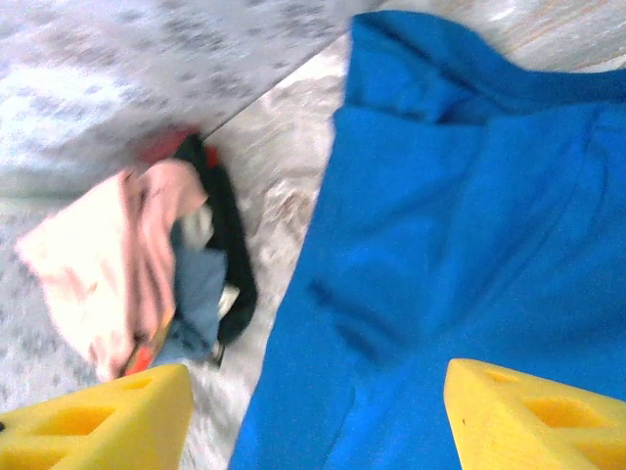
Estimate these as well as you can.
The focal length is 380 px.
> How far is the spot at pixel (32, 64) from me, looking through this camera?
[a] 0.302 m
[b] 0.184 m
a
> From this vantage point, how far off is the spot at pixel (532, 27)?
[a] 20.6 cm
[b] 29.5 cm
a
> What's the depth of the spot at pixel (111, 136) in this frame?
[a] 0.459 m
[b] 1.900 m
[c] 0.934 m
a
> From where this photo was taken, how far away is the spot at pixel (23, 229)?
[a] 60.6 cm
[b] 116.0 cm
a
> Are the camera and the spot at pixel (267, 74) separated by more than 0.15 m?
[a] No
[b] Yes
b
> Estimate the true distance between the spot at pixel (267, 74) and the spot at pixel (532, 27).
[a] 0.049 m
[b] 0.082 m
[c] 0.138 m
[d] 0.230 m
d
